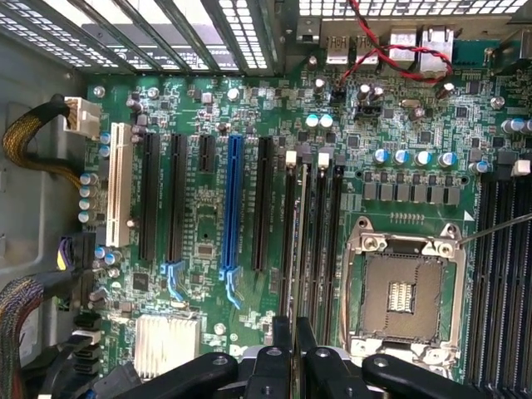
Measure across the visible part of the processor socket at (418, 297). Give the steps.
Actual size ≈ 7.8 cm
Endpoints: (342, 291), (462, 301)
Apparent size = √((462 − 342)² + (301 − 291)²) = 120 px
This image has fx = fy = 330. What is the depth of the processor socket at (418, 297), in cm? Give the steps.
Distance from the camera = focal length × actual size ÷ apparent size = 330 × 7.8 ÷ 120 = 21.4 cm
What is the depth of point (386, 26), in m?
0.18
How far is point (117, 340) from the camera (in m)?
0.24
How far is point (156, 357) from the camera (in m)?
0.23
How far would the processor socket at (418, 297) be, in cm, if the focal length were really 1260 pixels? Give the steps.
Distance from the camera = focal length × actual size ÷ apparent size = 1260 × 7.8 ÷ 120 = 81.9 cm
